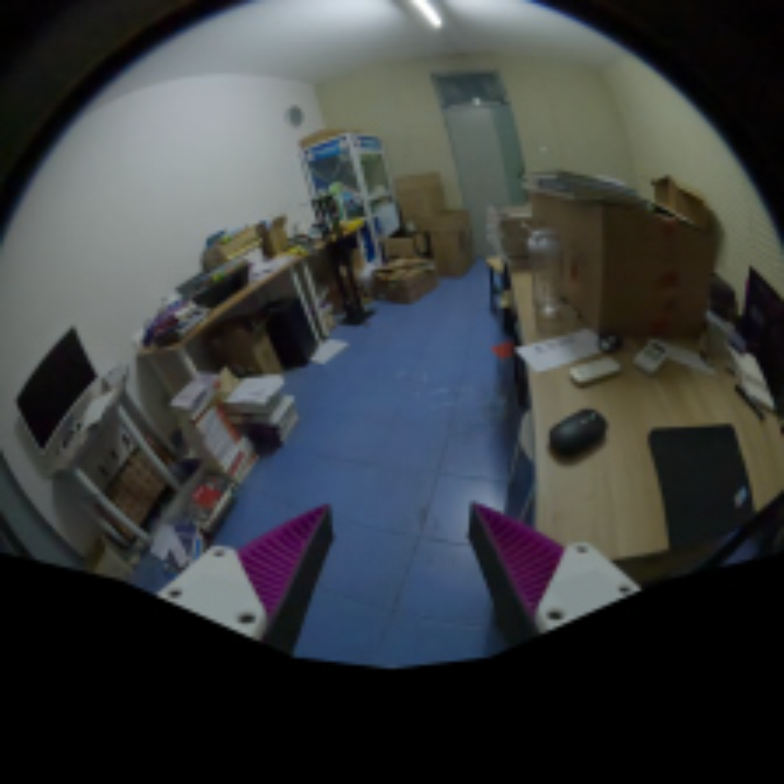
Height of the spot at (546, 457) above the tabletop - 0.0 centimetres
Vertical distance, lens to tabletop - 34.6 centimetres
